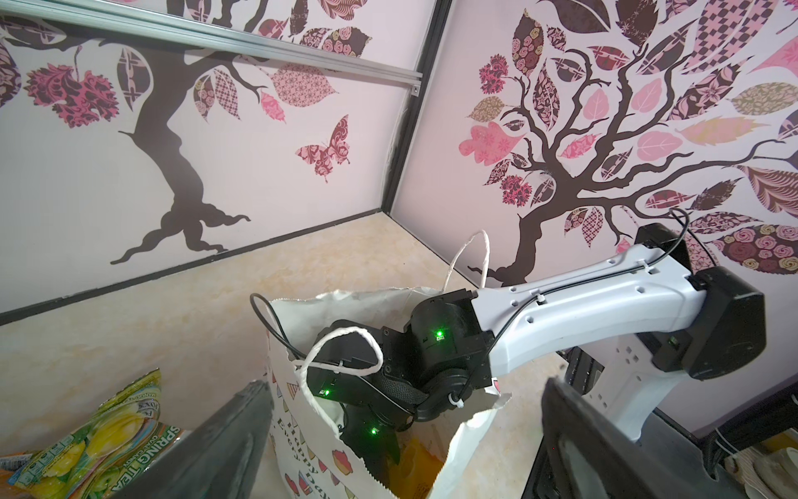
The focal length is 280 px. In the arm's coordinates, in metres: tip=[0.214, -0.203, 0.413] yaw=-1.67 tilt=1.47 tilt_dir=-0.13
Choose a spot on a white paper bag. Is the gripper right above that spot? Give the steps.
White paper bag: pixel (322, 470)
Where the gripper would land: below the image
Offset right in the image ≈ -0.015 m
Offset up in the image ≈ 0.050 m
Image right, in the arm's axes = (cos(yaw), sin(yaw)) = (cos(-1.67), sin(-1.67)) = (-0.099, -0.995)
Image up, in the arm's axes = (-sin(yaw), cos(yaw)) = (0.995, -0.099)
Move = offset right × image right + offset up × image up = -0.015 × (-0.099, -0.995) + 0.050 × (0.995, -0.099) = (0.051, 0.010) m
Goal = tip + move = (0.214, -0.203) + (0.051, 0.010) = (0.265, -0.193) m
Length of the move = √(0.051² + 0.010²) = 0.052 m
Lined up (within 0.02 m)? 0.052 ≥ 0.02, so no
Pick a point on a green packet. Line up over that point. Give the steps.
Green packet: pixel (98, 458)
Where the gripper would land: below the image
Offset right in the image ≈ -0.246 m
Offset up in the image ≈ 0.086 m
Image right, in the arm's axes = (cos(yaw), sin(yaw)) = (cos(-1.67), sin(-1.67)) = (-0.099, -0.995)
Image up, in the arm's axes = (-sin(yaw), cos(yaw)) = (0.995, -0.099)
Move = offset right × image right + offset up × image up = -0.246 × (-0.099, -0.995) + 0.086 × (0.995, -0.099) = (0.110, 0.236) m
Goal = tip + move = (0.214, -0.203) + (0.110, 0.236) = (0.324, 0.033) m
Length of the move = √(0.110² + 0.236²) = 0.260 m
Lined up before the move (within 0.02 m)? 0.260 ≥ 0.02, so no
